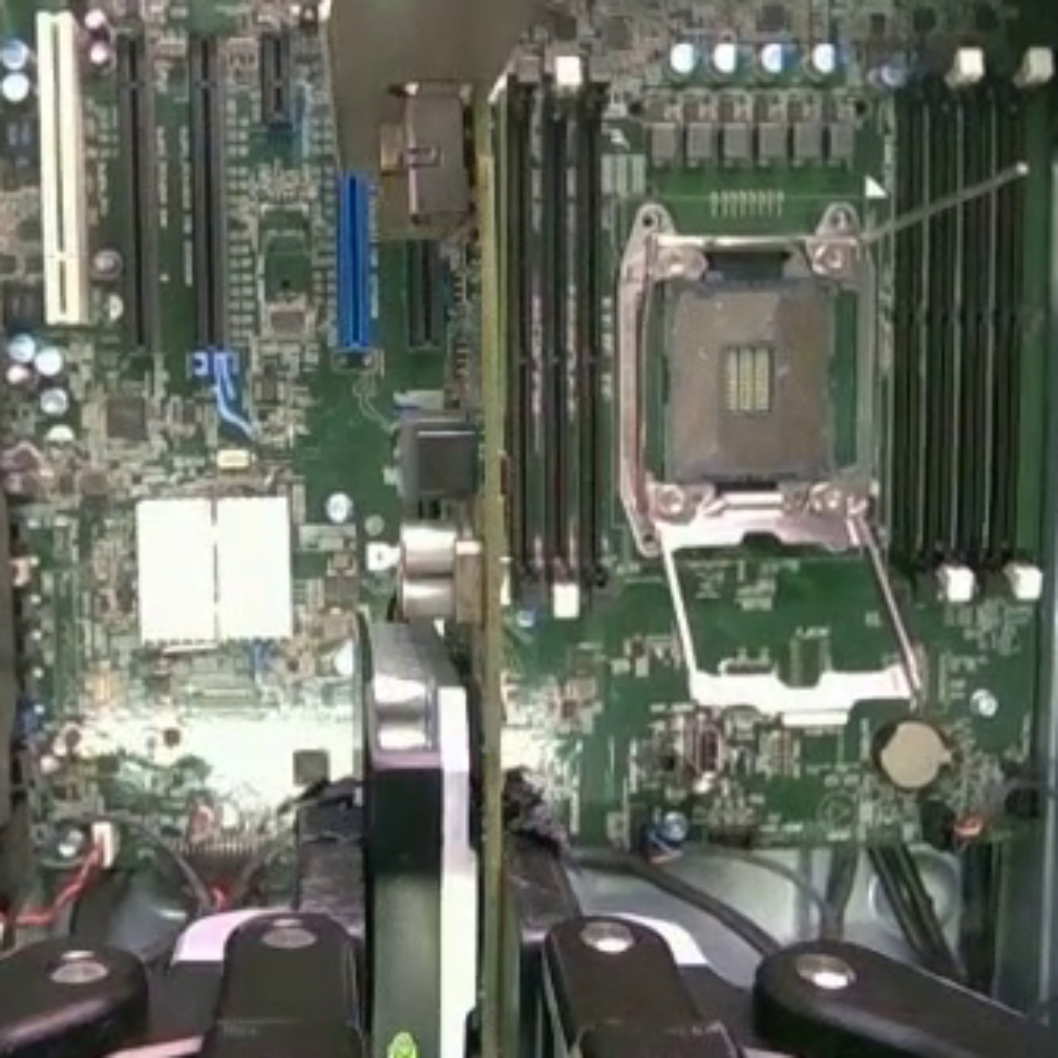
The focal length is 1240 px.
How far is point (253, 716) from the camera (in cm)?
36.9
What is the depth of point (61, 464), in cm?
36.2
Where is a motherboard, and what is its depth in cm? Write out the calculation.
Position in the image: (769, 455)
Edge pixels: (10, 357), (1045, 312)
Size in pixels = √((1045 - 10)² + (357 - 312)²) = 1036 px
Physical size ≈ 30.3 cm
Distance from the camera = focal length · physical size / size in pixels = 1240 · 30.3 / 1036 = 36.3 cm
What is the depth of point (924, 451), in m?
0.367
